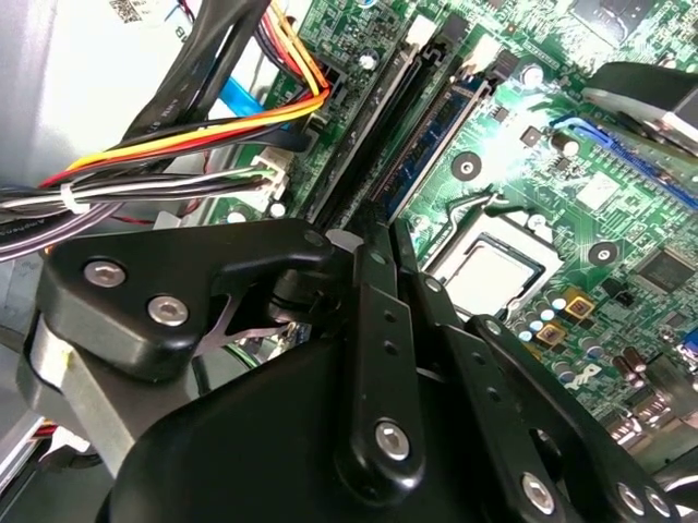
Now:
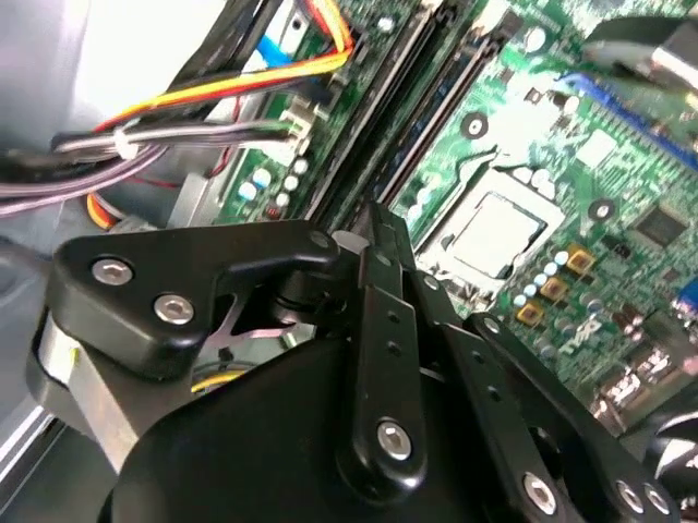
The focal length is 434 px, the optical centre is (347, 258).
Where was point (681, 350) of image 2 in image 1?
[684, 397]
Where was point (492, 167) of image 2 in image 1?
[485, 209]
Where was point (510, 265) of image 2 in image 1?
[505, 309]
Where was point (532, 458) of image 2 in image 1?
on the gripper
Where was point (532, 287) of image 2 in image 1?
[528, 333]
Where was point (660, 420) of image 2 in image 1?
[666, 480]
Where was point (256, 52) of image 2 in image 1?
[219, 102]
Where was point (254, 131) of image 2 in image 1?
[223, 181]
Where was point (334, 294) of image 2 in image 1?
moved
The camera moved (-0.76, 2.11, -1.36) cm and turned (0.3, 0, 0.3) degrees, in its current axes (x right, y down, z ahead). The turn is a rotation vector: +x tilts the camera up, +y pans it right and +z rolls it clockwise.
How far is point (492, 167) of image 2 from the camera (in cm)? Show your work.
In image 1: (485, 209)
Lens distortion: small
With the camera's turn undone = (485, 209) rotated by (-0.3, 0, -0.3) degrees = (485, 211)
Shift in y = 211 - 167 = 44 px
Pixels from centre = 211 - 258 = -47 px
Depth = (focal length * move down - pixels from centre * move ahead) / shift = (434 * 2.11 - (-47) * (-1.36)) / 44 = (915.74 - 63.92) / 44 = 851.82 / 44 = 19.4 cm
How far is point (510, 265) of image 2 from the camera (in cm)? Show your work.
In image 1: (505, 309)
Lens distortion: small
With the camera's turn undone = (505, 309) rotated by (-0.3, 0, -0.3) degrees = (505, 310)
Shift in y = 310 - 265 = 45 px
Pixels from centre = 310 - 258 = 52 px
Depth = (focal length * move down - pixels from centre * move ahead) / shift = (434 * 2.11 - 52 * (-1.36)) / 45 = (915.74 - (-70.72)) / 45 = 986.46 / 45 = 21.9 cm
